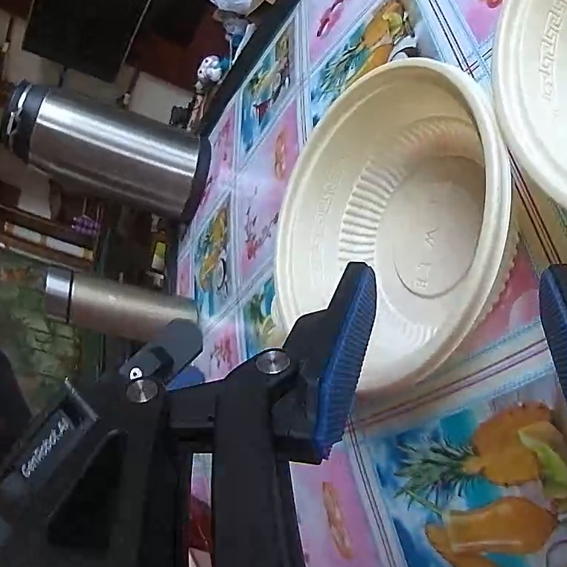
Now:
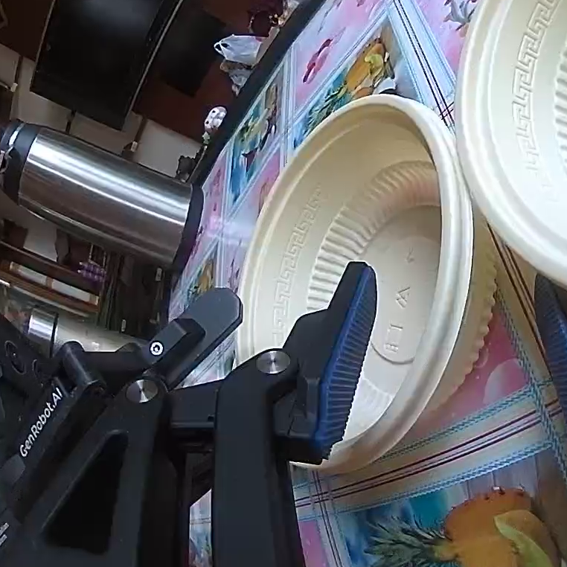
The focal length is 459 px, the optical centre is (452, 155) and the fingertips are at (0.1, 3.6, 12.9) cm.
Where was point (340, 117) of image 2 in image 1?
[375, 76]
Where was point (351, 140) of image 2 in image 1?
[383, 97]
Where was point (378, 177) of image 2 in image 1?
[405, 130]
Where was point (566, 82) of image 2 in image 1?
out of view
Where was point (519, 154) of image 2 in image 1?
[545, 114]
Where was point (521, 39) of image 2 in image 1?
[546, 15]
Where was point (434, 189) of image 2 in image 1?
[462, 141]
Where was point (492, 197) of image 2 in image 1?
[526, 149]
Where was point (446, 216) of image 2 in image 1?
[488, 164]
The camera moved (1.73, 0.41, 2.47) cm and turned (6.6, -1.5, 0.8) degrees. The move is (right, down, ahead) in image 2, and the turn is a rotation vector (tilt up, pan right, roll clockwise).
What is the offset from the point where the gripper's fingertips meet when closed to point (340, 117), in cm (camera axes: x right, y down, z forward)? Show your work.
In image 1: (375, 76)
Lens distortion: small
Without the rotation = (375, 76) rotated by (-6.6, 1.5, -0.8) degrees = (388, 131)
Disparity in x = 388 - 340 = 48 px
Pixels from centre = 388 - 452 = -64 px
Depth = (focal length · move right - pixels from centre · move ahead) / disparity = (459 · 1.73 - (-64) · 2.47) / 48 = (794.07 - (-158.08)) / 48 = 952.15 / 48 = 19.8 cm
Right of the camera = (x - centre x) · depth / focal length = (340 - 452) · 19.8 / 459 = -4.8 cm
Down from the camera = (y - centre y) · depth / focal length = (117 - 155) · 19.8 / 459 = -1.6 cm
Offset = (right, down, depth) - fingertips = (-4.8, -1.6, 19.8) - (0.1, 3.6, 12.9) = (-4.9, -5.2, 6.9) cm
Between the fingers? no
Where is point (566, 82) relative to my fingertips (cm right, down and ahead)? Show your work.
In image 1: out of view, so can't triangulate
Estimated depth ≈ 15.6 cm
Right of the camera ≈ 4.0 cm
Down from the camera ≈ -2.6 cm
Offset = (right, down, depth) - fingertips = (4.0, -2.6, 15.6) - (0.1, 3.6, 12.9) = (3.9, -6.2, 2.7) cm
Between the fingers? no
